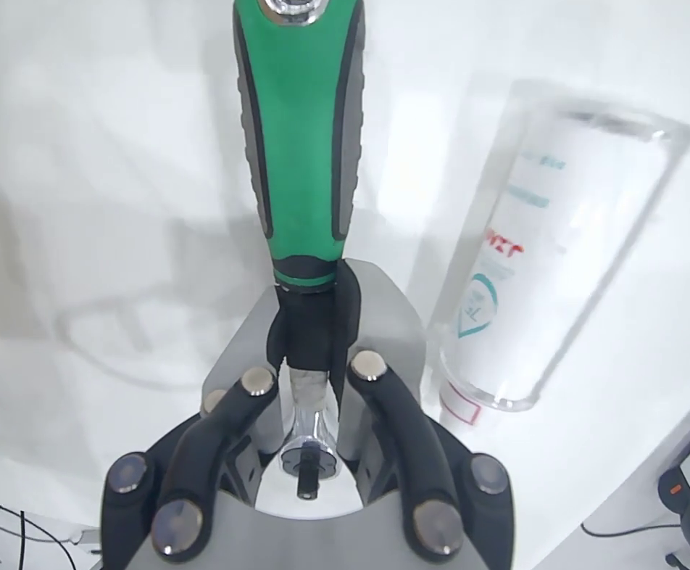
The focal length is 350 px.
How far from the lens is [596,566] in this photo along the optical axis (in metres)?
1.33

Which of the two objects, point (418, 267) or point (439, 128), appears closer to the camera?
point (439, 128)

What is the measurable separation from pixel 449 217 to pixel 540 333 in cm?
4.9

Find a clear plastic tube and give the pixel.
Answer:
[553, 252]

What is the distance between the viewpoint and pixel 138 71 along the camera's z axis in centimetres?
10.3

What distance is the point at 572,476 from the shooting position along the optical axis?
0.21 m

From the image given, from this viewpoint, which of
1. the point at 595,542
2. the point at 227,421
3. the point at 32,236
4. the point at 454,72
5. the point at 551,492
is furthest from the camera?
the point at 595,542

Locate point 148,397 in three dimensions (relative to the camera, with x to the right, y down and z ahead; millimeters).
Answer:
(-103, 60, 180)

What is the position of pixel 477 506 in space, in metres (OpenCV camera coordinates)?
(0.024, 0.041, 0.067)

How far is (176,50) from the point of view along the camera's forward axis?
100 mm

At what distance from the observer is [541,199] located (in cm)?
9.7

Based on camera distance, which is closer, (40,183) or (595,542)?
(40,183)

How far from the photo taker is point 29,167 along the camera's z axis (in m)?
0.12

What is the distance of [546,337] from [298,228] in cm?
8.2

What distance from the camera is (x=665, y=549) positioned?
1.29 metres

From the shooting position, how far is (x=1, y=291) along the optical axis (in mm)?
148

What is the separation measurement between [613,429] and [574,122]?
0.17m

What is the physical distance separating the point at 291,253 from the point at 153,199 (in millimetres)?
66
